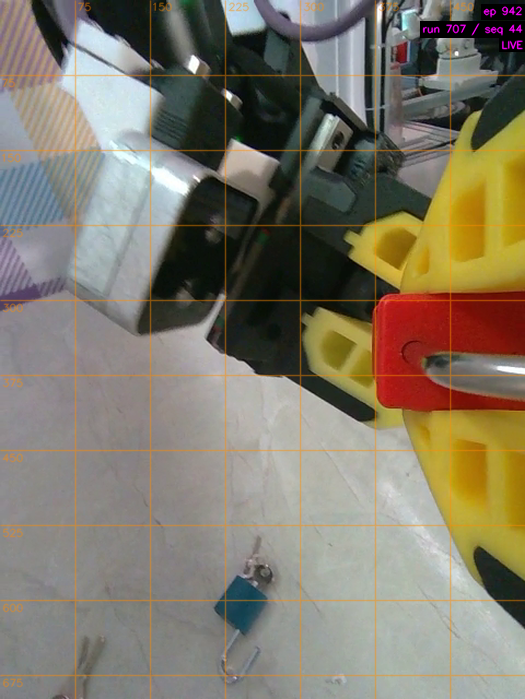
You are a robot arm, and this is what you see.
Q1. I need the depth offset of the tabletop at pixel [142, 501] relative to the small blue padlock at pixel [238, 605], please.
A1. The tabletop at pixel [142, 501] is farther by 7.9 cm.

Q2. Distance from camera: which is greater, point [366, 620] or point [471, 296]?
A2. Point [366, 620] is further.

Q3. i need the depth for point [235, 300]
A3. That's 15.4 cm.

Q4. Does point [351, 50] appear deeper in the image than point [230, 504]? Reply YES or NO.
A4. YES.

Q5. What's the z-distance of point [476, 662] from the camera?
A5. Around 23.2 cm.

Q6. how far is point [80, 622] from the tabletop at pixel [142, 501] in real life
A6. Approximately 8.9 cm.

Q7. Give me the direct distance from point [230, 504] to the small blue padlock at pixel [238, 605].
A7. I get 7.9 cm.

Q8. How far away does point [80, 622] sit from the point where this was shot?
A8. It's 27.8 cm away.

